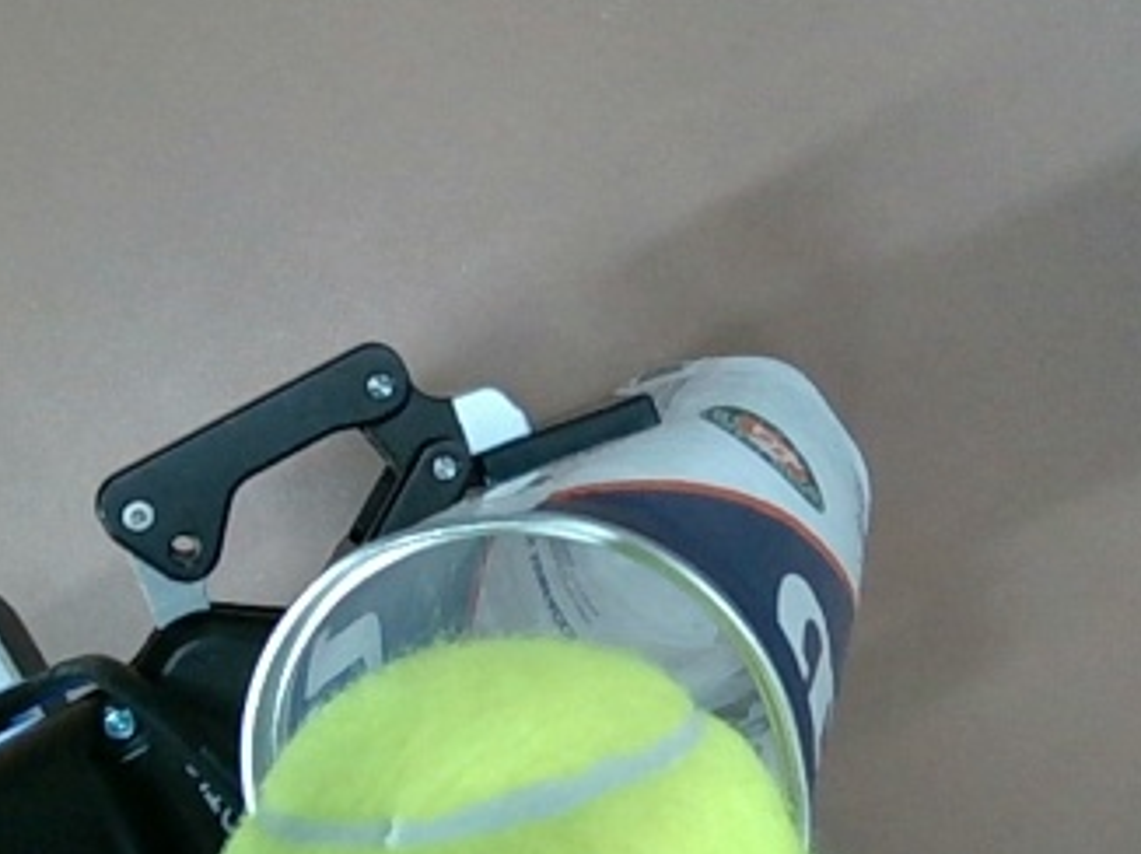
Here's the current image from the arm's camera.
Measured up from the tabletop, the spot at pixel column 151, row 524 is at 5.9 in.
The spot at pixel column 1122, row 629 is 0.0 in above the tabletop.
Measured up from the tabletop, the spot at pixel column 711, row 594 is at 7.6 in.
